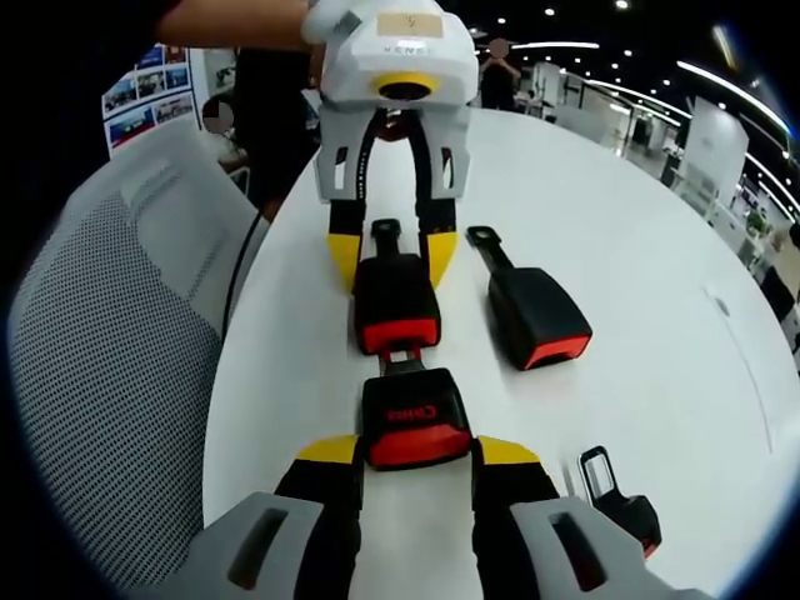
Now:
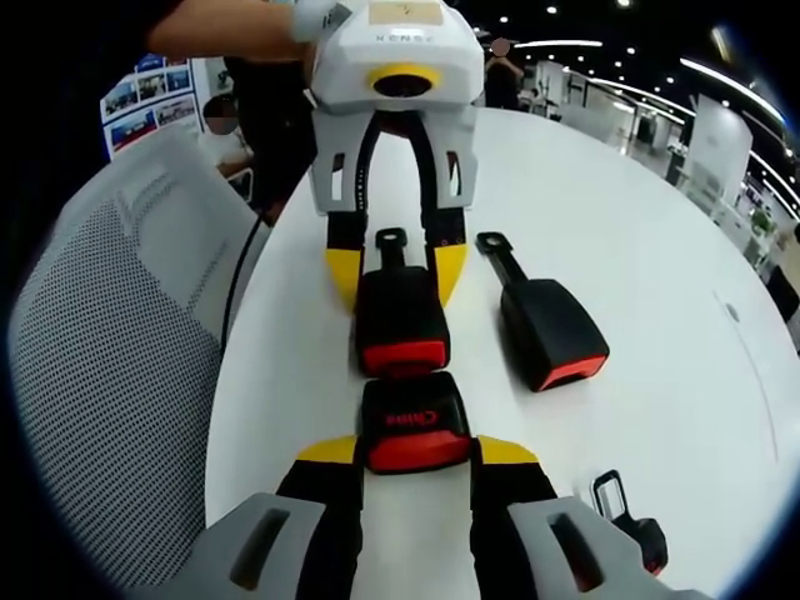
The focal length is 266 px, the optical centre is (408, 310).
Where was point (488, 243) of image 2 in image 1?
[477, 235]
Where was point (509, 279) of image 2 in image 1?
[496, 267]
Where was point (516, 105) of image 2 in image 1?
[512, 106]
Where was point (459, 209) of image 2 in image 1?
[451, 200]
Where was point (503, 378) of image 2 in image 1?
[490, 357]
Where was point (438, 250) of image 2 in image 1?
[430, 237]
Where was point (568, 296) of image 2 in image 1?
[552, 283]
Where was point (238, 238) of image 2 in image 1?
[238, 231]
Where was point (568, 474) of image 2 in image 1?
[556, 451]
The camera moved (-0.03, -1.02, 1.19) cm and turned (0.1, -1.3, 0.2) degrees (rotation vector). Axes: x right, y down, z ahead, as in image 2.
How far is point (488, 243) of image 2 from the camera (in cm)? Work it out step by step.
Same point in image 1: (477, 235)
Lens distortion: small
Corrected for the turn = (477, 235) rotated by (-0.1, 1.3, -0.2) degrees = (483, 235)
Parallax in y = 235 − 243 = -8 px, too small to triangulate
Depth ≈ 22.5 cm
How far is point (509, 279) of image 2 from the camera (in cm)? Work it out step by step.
Same point in image 1: (496, 267)
Lens distortion: small
Corrected for the turn = (496, 267) rotated by (-0.1, 1.3, -0.2) degrees = (503, 267)
Parallax in y = 267 − 279 = -12 px
Pixels from centre = 267 − 310 = -43 px
Depth = (focal length × move down − pixels from centre × move ahead) / parallax = (266 × (-1.02) − (-43) × 1.19) / (-12) = (-271.32 − (-51.17)) / (-12) = -220.15 / (-12) = 18.3 cm
